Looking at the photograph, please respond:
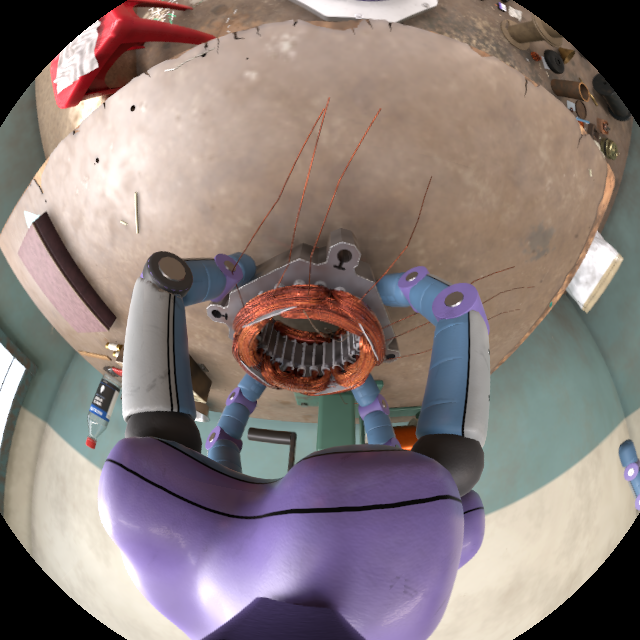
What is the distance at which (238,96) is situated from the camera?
80mm

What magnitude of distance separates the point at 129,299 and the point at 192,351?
0.122 meters

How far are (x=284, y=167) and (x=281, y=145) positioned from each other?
0.60 inches

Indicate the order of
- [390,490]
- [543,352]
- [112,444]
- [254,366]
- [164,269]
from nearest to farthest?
[390,490] → [164,269] → [254,366] → [112,444] → [543,352]

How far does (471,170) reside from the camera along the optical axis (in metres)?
0.105

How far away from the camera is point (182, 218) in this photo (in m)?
0.143

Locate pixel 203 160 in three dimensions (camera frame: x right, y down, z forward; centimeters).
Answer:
(-7.8, -10.7, 11.1)

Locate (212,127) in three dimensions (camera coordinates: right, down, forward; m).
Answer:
(-0.068, -0.122, 0.094)

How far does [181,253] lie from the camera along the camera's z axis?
169mm

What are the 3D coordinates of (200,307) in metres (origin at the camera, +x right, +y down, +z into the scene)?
(-0.130, -0.014, 0.222)

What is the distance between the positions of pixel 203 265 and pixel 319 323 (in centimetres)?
15.3

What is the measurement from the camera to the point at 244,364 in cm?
15.8

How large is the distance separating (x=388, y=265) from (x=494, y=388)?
0.758m

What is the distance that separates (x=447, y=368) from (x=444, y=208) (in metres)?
0.128

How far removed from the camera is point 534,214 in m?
0.113

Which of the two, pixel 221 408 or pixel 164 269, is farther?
pixel 221 408

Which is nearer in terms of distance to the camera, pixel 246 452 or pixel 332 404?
pixel 332 404

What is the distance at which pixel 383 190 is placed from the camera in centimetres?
12.8

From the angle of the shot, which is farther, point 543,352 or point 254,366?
point 543,352

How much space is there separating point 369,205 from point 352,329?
0.085m

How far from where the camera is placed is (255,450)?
51.3 centimetres

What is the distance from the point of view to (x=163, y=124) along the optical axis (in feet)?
0.275

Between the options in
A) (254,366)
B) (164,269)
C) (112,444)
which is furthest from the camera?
(112,444)
